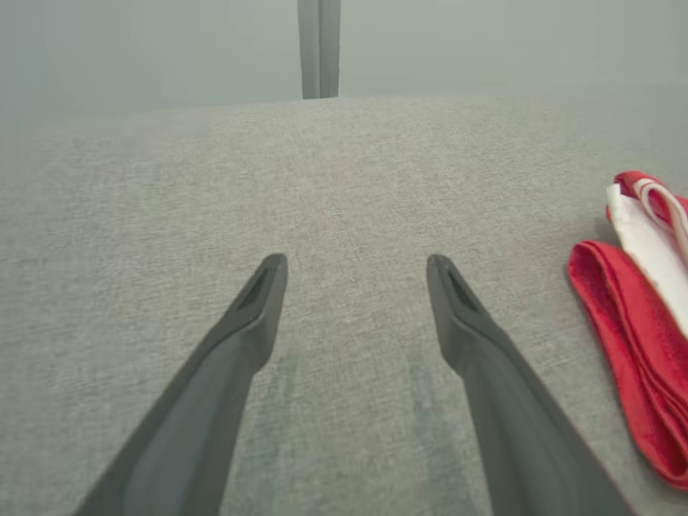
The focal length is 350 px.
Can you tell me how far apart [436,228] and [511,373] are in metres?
0.120

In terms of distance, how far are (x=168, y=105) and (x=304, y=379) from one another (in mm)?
591

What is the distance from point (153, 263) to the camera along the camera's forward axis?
0.523 feet

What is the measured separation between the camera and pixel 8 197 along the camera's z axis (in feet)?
0.629

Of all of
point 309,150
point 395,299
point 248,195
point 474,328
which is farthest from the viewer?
point 309,150

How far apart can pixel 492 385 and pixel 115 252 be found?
0.169m

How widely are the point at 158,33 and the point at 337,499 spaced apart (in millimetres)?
614

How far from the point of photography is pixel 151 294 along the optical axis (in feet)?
0.484

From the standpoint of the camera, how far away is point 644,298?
0.466ft

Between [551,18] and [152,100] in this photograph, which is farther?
[551,18]

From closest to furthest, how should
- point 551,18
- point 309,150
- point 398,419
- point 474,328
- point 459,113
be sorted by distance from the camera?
point 474,328 < point 398,419 < point 309,150 < point 459,113 < point 551,18

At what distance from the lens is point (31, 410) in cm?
11.4

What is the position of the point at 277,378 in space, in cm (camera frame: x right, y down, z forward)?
(-2.4, 4.3, 12.6)

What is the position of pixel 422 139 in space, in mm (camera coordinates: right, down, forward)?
(58, -88, 252)

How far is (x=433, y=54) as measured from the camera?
63.2 centimetres

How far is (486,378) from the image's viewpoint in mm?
70

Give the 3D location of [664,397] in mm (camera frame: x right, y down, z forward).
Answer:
(116, 51, 122)

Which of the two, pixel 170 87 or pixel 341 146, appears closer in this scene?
pixel 341 146

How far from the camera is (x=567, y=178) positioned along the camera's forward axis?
0.727 feet

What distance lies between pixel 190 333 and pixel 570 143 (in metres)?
0.287

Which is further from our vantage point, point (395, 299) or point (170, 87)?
point (170, 87)

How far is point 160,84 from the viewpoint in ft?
1.752

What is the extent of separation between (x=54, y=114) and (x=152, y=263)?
559 mm
